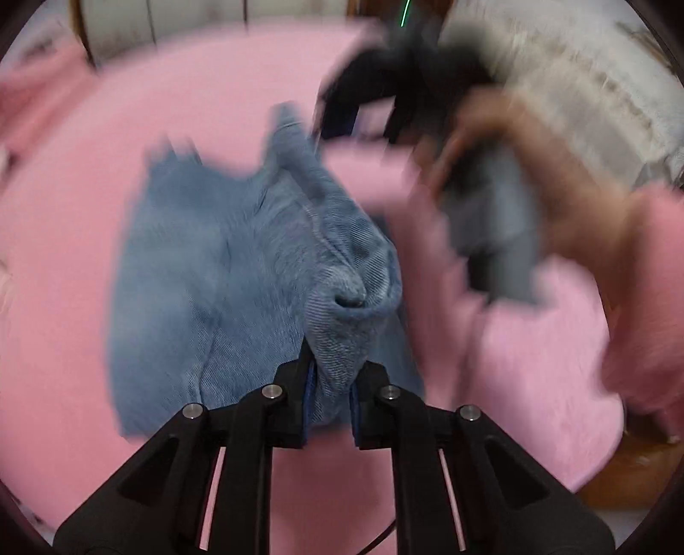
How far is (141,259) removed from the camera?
24.9 cm

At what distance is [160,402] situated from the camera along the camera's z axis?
7.28 inches

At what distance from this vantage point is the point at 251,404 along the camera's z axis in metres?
0.071

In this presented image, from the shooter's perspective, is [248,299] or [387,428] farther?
[248,299]

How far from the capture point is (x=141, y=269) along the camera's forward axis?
0.244m

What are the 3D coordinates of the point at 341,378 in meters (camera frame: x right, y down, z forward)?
(0.001, 0.037, 0.092)

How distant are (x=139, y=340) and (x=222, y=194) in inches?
7.36

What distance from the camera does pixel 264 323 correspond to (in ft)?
0.712

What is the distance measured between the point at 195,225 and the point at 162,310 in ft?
0.331

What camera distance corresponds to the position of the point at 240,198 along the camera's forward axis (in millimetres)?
264

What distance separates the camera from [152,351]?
8.25 inches

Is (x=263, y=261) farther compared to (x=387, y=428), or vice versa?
(x=263, y=261)

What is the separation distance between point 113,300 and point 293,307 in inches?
8.94

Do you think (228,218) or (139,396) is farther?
(228,218)

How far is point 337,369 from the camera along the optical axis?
92 millimetres

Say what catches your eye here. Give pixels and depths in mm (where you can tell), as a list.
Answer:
- jeans (205, 273): 243 mm
- pink bed cover (77, 239)
- pink sleeve (641, 273)

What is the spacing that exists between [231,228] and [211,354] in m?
0.128

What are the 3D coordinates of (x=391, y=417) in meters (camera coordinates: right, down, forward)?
(0.016, 0.044, 0.073)
